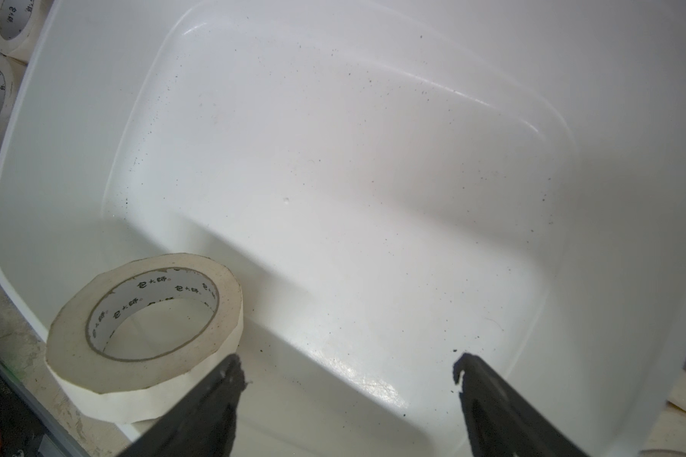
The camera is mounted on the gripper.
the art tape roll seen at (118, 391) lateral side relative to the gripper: Left.
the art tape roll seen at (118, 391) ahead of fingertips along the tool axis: 3.4 cm.
